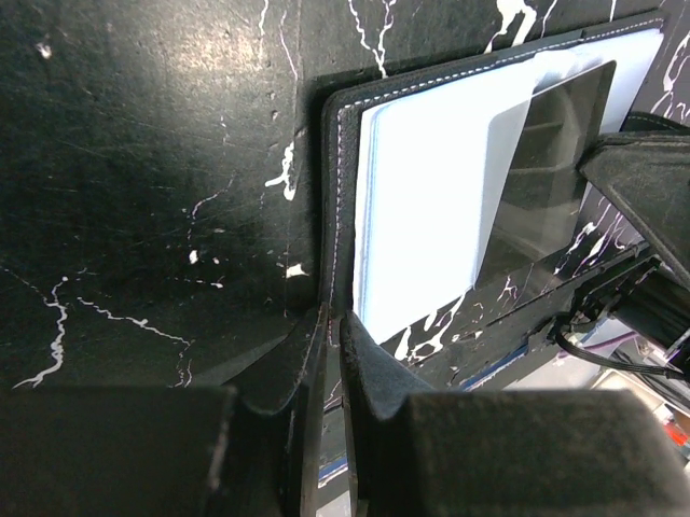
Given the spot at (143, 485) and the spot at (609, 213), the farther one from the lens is the spot at (609, 213).
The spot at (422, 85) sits 11 centimetres from the camera.
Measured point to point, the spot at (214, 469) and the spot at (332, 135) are 8 centimetres apart.
